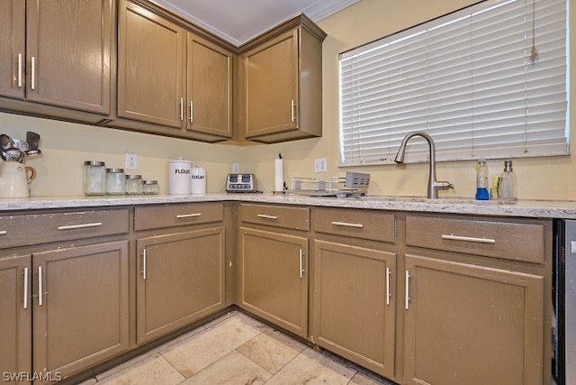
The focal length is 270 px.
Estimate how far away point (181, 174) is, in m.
2.120
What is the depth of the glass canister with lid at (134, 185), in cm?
195.2
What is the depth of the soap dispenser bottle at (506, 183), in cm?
135.4
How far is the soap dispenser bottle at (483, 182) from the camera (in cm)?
141.6
